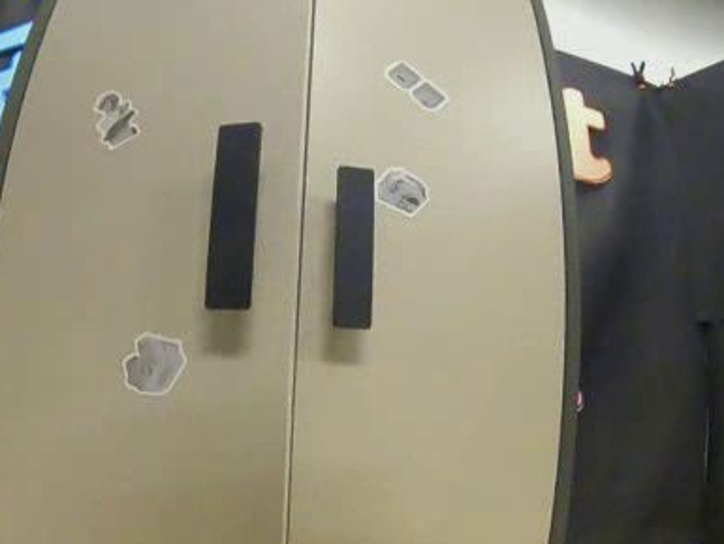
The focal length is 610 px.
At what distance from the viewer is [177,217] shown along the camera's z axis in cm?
39.6

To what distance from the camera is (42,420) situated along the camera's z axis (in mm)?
355

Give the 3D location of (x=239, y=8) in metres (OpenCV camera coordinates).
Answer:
(-0.091, -0.252, 0.446)

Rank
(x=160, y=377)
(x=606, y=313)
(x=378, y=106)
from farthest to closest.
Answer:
(x=606, y=313)
(x=378, y=106)
(x=160, y=377)

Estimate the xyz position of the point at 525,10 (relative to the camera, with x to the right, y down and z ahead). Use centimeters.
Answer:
(17.1, -32.0, 56.2)

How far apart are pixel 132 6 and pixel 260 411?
0.406m

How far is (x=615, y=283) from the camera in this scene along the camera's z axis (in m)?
1.044

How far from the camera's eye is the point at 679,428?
3.341 feet

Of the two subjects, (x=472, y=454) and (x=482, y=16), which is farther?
(x=482, y=16)

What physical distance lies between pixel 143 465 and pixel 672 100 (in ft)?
4.267

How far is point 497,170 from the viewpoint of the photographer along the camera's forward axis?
1.588 feet

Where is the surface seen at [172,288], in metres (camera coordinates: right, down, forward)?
(-0.123, 0.009, 0.379)

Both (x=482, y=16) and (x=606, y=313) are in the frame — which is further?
(x=606, y=313)

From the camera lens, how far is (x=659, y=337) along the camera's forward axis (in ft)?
3.420

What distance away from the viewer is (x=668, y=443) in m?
1.004

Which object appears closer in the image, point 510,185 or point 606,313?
point 510,185

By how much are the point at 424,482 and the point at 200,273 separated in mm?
227

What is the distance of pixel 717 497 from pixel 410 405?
972 millimetres

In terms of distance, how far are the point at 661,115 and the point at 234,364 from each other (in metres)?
1.214

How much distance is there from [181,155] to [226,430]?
0.721 ft

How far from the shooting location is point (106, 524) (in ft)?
1.094

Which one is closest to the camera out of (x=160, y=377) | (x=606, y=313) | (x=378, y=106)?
(x=160, y=377)

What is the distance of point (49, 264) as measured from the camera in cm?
38.8
